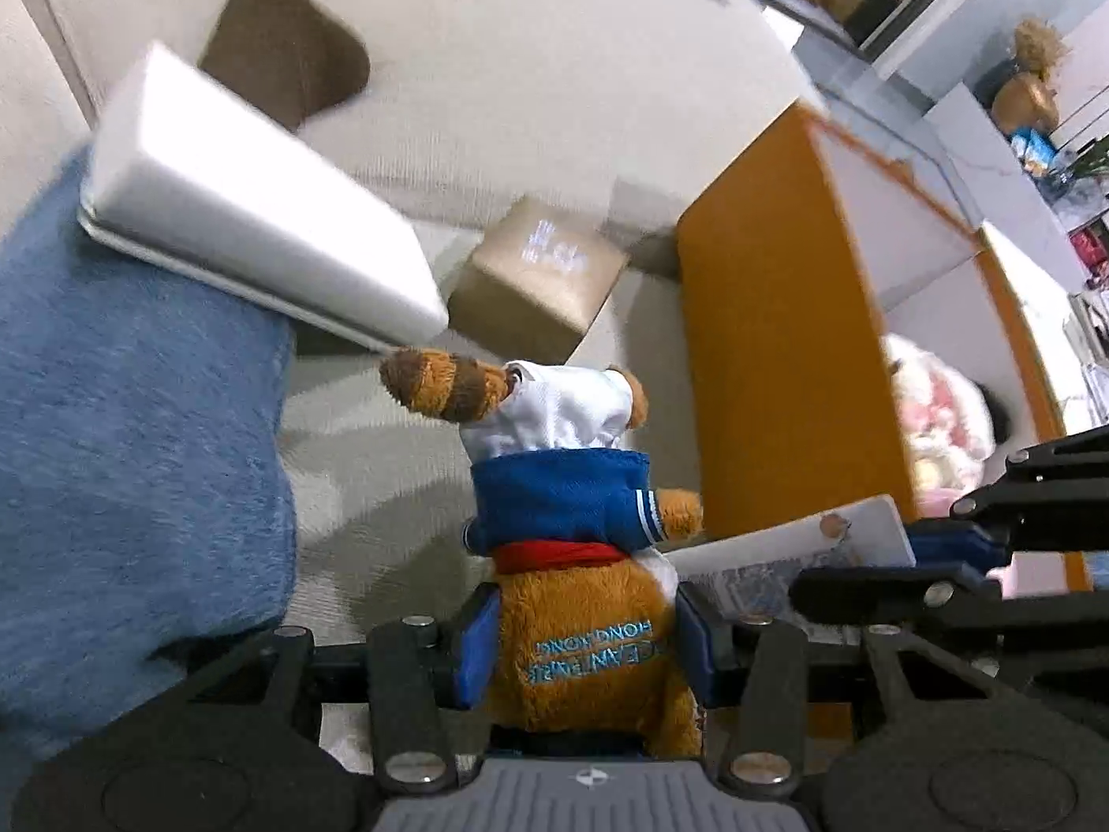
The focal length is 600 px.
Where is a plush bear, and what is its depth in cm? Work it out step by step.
Location: (571, 521)
Edge pixels: (516, 362), (638, 738)
Apparent span = √((638 - 516)² + (738 - 362)²) = 395 px
True span ≈ 9.2 cm
Distance = focal length · true span / apparent span = 600 · 9.2 / 395 = 14.0 cm
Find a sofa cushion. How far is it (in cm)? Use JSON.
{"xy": [567, 69], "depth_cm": 32.6}
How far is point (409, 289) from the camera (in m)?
0.200
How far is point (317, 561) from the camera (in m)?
0.177
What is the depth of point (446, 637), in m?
0.101
